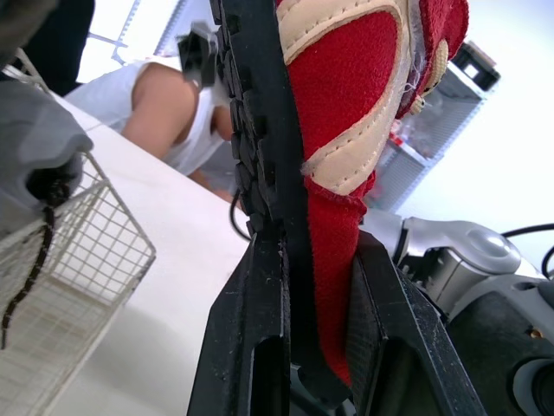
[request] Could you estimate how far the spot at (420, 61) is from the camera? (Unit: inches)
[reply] ~3.4 in
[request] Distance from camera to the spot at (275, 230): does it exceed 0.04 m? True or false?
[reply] true
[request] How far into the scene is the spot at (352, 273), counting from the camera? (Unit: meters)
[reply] ~0.075 m
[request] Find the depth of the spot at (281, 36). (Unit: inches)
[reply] ~3.0 in
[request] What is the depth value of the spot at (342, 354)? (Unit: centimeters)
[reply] ~8.1 cm
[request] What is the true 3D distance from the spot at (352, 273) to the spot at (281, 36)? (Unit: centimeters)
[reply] ~5.5 cm
